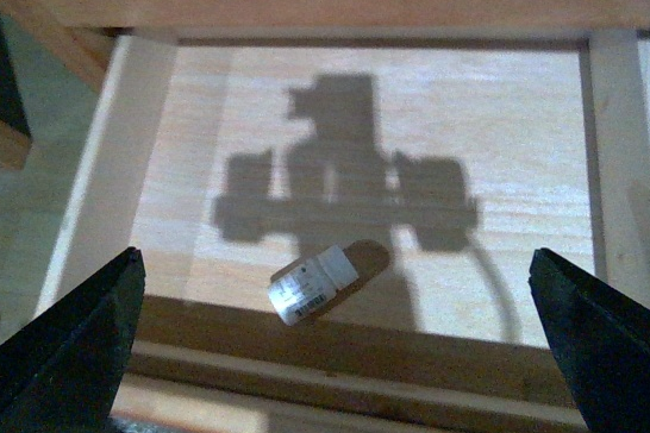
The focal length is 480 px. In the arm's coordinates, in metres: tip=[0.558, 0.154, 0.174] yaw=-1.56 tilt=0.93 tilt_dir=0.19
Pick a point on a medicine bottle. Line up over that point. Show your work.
Medicine bottle: at (314, 283)
Where the gripper would land: (386, 323)
Offset right in the picture ~ -0.043 m
Offset up in the picture ~ 0.022 m
Picture right, in the arm's axes = (cos(yaw), sin(yaw)) = (cos(-1.56), sin(-1.56)) = (0.011, -1.000)
Picture up, in the arm's axes = (-sin(yaw), cos(yaw)) = (1.000, 0.011)
Move = offset right * picture right + offset up * picture up = -0.043 * (0.011, -1.000) + 0.022 * (1.000, 0.011) = (0.022, 0.043) m
New position = tip + move = (0.558, 0.154) + (0.022, 0.043) = (0.580, 0.197) m
Length of the move = sqrt(0.022**2 + 0.043**2) = 0.048 m
Lined up to begin with (within 0.02 m)? 0.048 >= 0.02, so no
